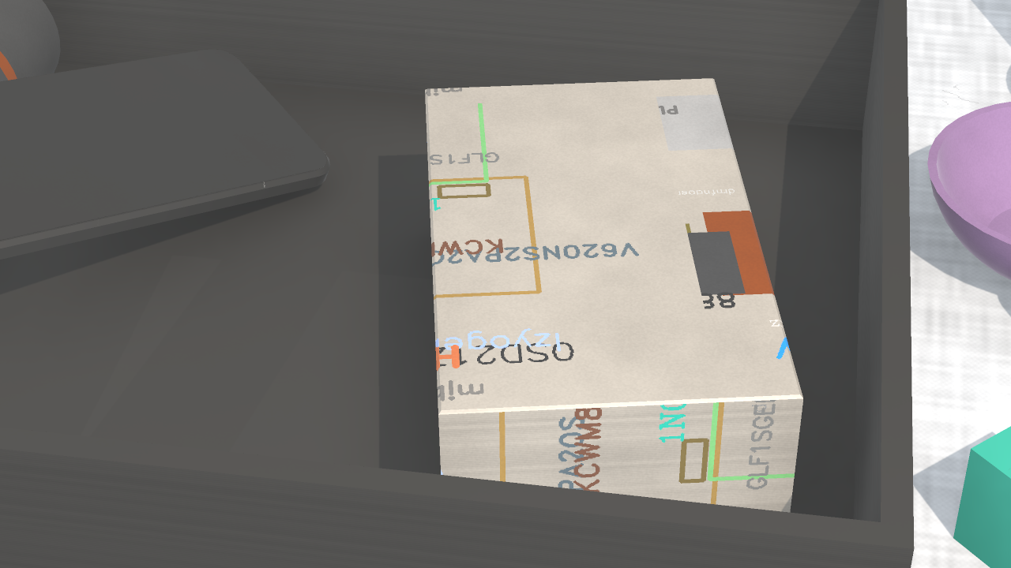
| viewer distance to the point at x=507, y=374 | 50.0 centimeters |
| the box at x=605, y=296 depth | 52.7 centimeters |
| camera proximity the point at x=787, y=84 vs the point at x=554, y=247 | The point at x=554, y=247 |
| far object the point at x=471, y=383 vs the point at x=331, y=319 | The point at x=331, y=319 |
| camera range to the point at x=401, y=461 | 56.0 centimeters |
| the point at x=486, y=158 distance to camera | 58.3 centimeters |
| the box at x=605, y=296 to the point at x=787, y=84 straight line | 20.2 centimeters |
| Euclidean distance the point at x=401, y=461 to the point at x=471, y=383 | 7.2 centimeters |
